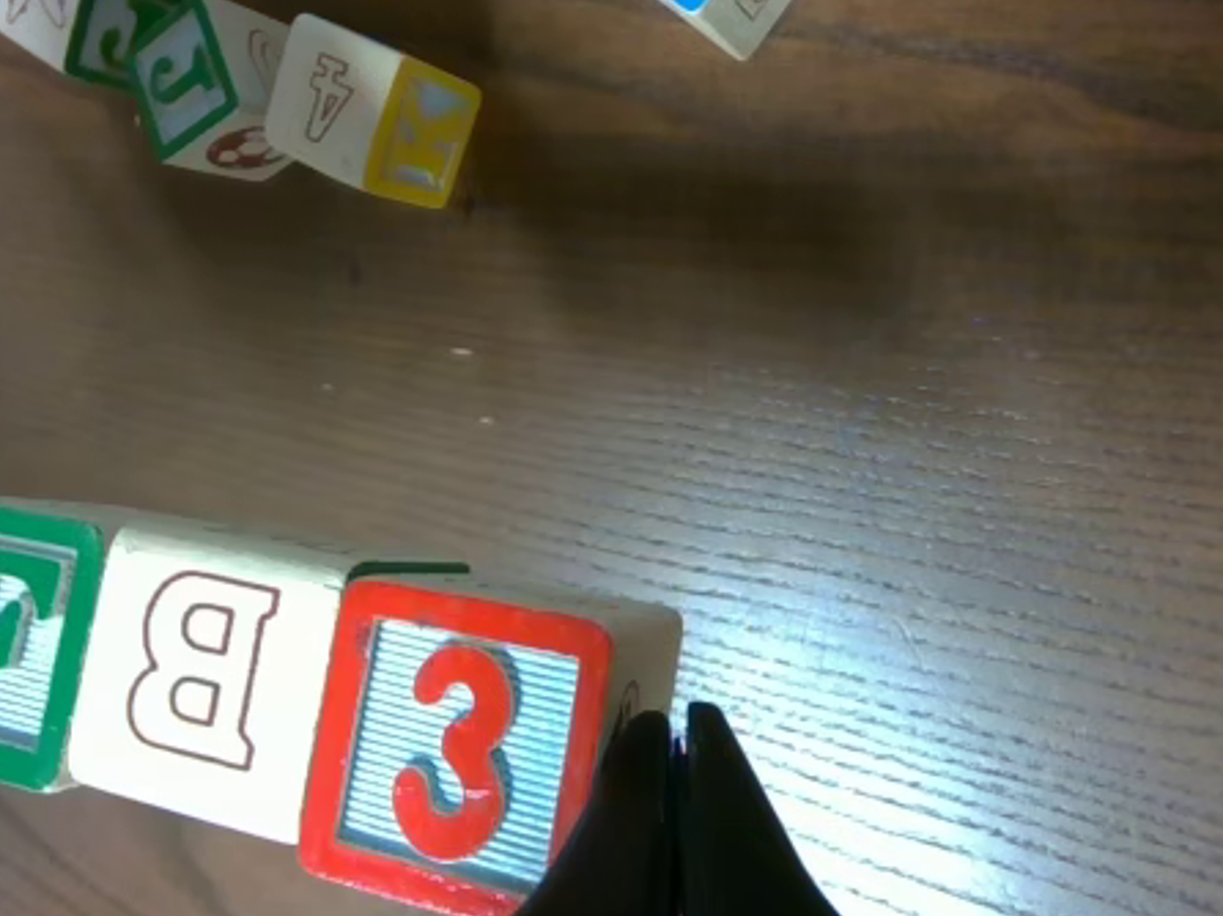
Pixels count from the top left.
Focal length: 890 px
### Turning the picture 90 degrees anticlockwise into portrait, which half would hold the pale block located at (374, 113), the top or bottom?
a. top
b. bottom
b

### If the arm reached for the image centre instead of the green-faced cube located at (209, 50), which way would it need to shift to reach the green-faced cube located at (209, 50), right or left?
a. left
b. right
a

